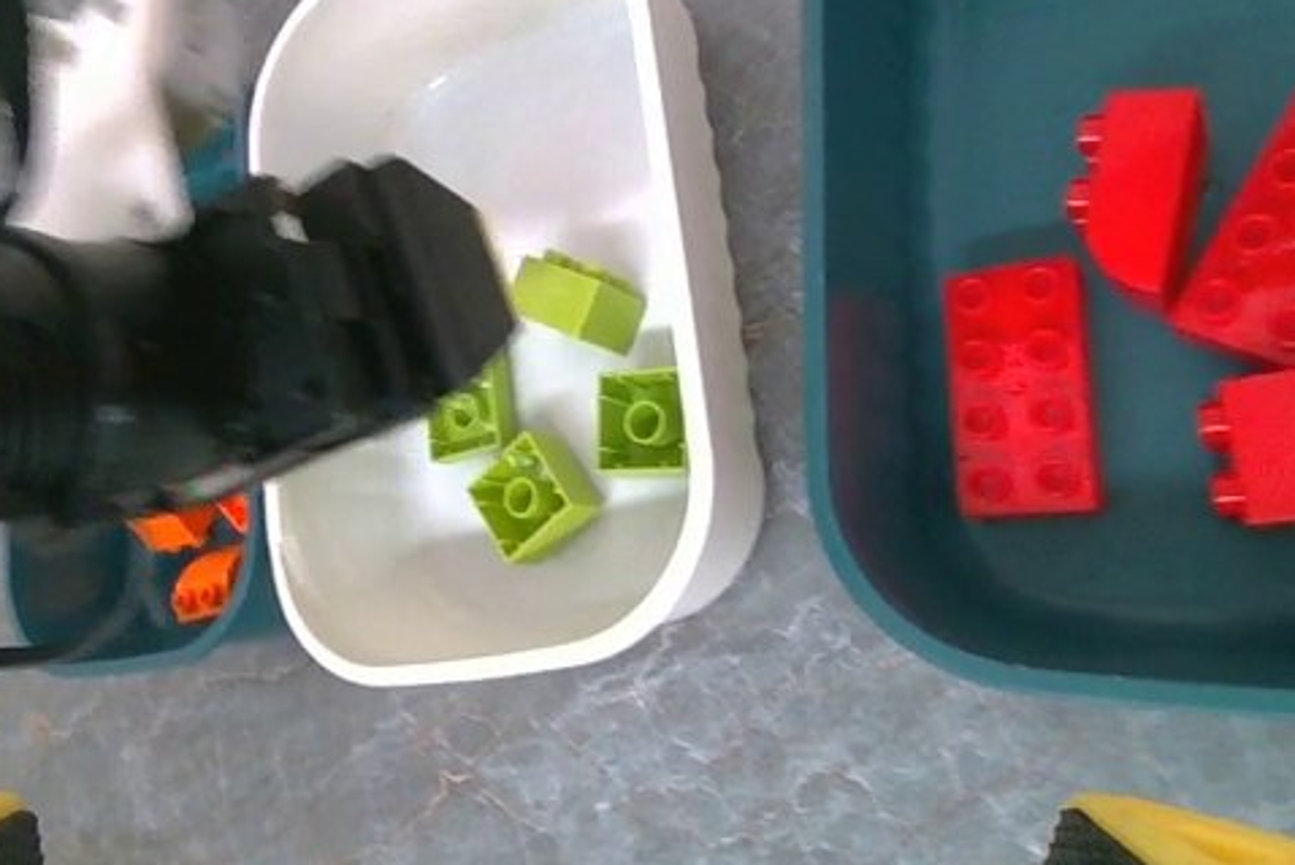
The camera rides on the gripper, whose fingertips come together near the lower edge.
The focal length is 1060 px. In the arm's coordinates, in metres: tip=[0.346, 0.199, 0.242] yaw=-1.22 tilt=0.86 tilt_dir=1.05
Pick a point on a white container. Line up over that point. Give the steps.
White container: at (703, 508)
Spot straight below the gripper: (1060, 697)
Offset right in the picture ≈ -0.065 m
Offset up in the picture ≈ 0.047 m
Picture right, in the arm's axes = (cos(yaw), sin(yaw)) = (cos(-1.22), sin(-1.22)) = (0.344, -0.939)
Picture up, in the arm's axes = (-sin(yaw), cos(yaw)) = (0.939, 0.344)
Move = offset right * picture right + offset up * picture up = -0.065 * (0.344, -0.939) + 0.047 * (0.939, 0.344) = (0.022, 0.077) m
New position = tip + move = (0.346, 0.199) + (0.022, 0.077) = (0.368, 0.276) m
Distance to move = sqrt(0.022^2 + 0.077^2) = 0.080 m
Lined up before moving (within 0.02 m)? 0.080 >= 0.02, so no
